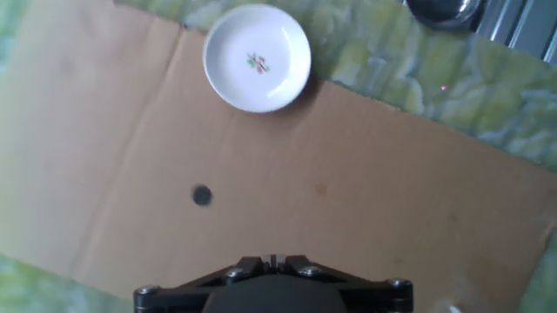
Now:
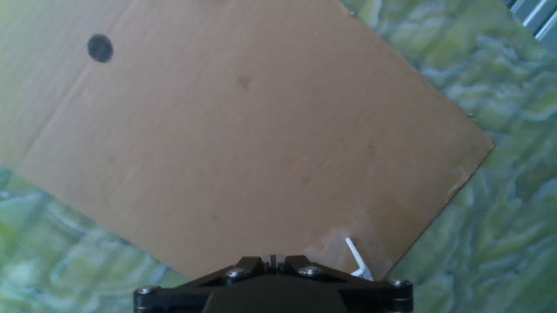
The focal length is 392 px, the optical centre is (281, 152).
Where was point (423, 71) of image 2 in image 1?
[480, 136]
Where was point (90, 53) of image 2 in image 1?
[195, 201]
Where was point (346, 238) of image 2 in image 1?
[451, 306]
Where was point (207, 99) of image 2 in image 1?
[294, 212]
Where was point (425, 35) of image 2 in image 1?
[471, 105]
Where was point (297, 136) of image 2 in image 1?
[379, 223]
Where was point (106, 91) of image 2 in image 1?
[213, 227]
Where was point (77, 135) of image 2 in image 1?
[198, 268]
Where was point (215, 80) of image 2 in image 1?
[297, 195]
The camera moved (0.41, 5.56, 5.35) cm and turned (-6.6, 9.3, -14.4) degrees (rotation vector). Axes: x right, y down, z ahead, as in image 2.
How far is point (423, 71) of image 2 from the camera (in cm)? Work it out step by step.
Match in image 1: (480, 136)
Lens distortion: small
With the camera's turn undone = (480, 136) rotated by (6.6, -9.3, 14.4) degrees = (410, 133)
Parallax in y = 133 − 71 = 62 px
Pixels from centre = 133 − 152 = -19 px
Depth = (focal length × move down − pixels from centre × move ahead) ÷ parallax = (392 × 5.56 − (-19) × 5.35) ÷ 62 = (2179.52 − (-101.65)) ÷ 62 = 2281.17 ÷ 62 = 36.8 cm
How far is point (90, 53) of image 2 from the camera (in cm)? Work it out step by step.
Match in image 1: (195, 201)
Lens distortion: small
With the camera's turn undone = (195, 201) rotated by (6.6, -9.3, 14.4) degrees = (122, 125)
Parallax in y = 125 − 53 = 72 px
Pixels from centre = 125 − 152 = -27 px
Depth = (focal length × move down − pixels from centre × move ahead) ÷ parallax = (392 × 5.56 − (-27) × 5.35) ÷ 72 = (2179.52 − (-144.45)) ÷ 72 = 2323.97 ÷ 72 = 32.3 cm
